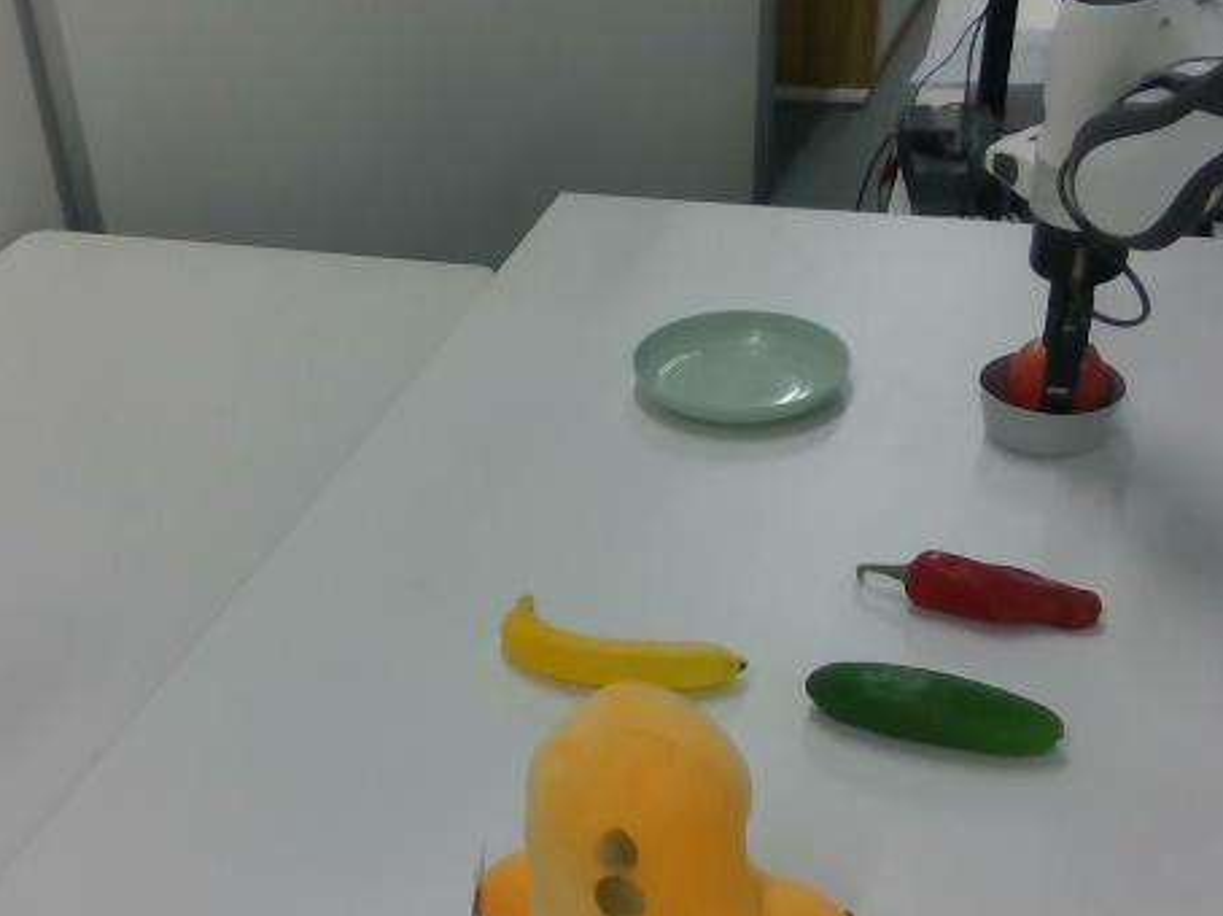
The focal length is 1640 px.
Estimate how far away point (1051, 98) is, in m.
1.199
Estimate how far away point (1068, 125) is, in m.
1.199
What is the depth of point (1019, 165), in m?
1.274
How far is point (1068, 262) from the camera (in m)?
1.279
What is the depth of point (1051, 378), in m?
1.328
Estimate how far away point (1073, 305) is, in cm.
130.6
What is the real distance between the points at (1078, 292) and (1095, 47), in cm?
20.6
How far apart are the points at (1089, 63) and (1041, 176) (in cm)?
10.3
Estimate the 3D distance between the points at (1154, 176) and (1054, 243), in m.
0.198
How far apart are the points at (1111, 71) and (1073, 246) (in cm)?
15.0
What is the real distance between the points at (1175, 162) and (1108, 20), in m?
0.139
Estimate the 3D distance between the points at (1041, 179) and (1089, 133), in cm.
13.7
